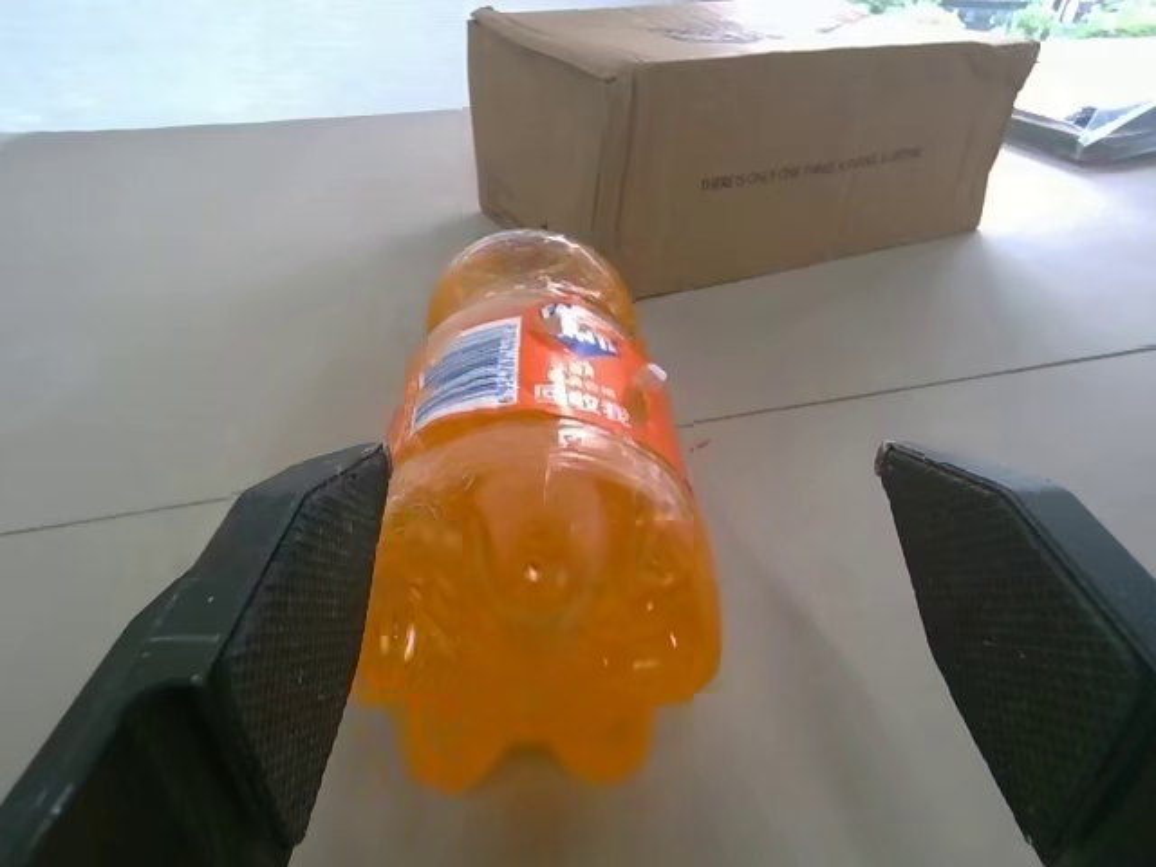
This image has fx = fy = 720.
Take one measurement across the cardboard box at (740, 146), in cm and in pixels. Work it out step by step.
Physical size: about 24.2 cm
Edges: (477, 155), (1001, 139)
Size in pixels = sqrt((1001 - 477)^2 + (155 - 139)^2) = 524 px
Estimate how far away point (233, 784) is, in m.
0.061
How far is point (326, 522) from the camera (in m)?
0.077
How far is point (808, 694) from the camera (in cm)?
13.3
